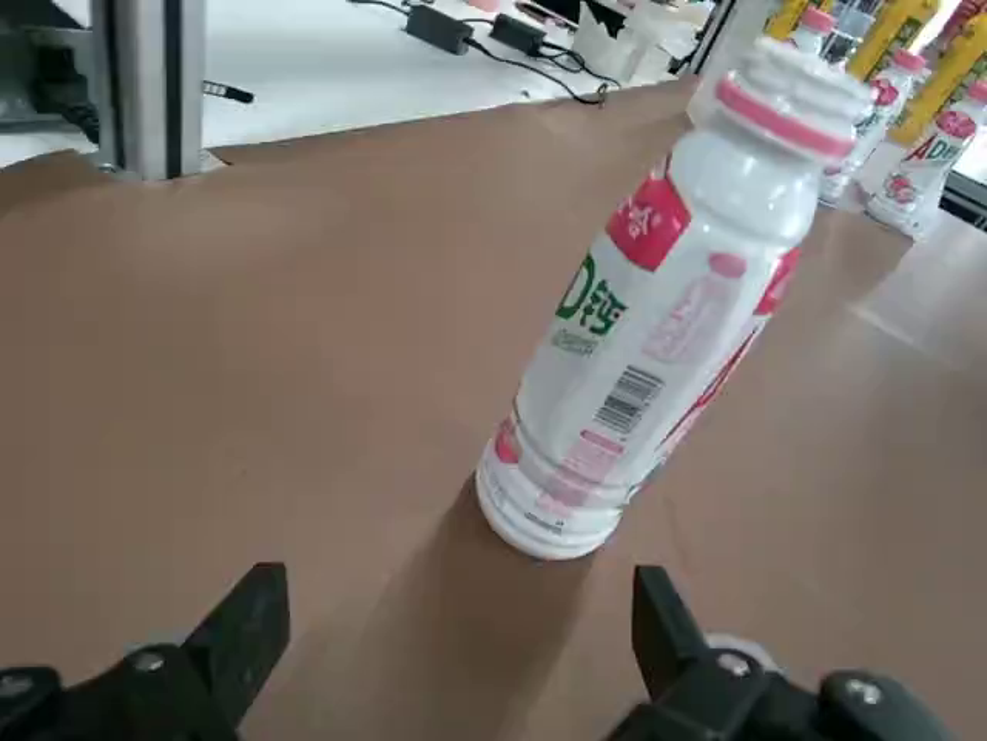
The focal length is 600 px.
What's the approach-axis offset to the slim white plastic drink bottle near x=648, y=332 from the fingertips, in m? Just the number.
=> 0.035
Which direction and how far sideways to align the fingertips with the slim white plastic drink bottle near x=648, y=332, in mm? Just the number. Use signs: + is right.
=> +54
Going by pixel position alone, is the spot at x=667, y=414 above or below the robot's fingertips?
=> above
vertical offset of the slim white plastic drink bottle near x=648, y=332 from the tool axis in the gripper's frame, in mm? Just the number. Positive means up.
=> +61
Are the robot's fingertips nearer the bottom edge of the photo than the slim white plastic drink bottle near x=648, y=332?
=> yes
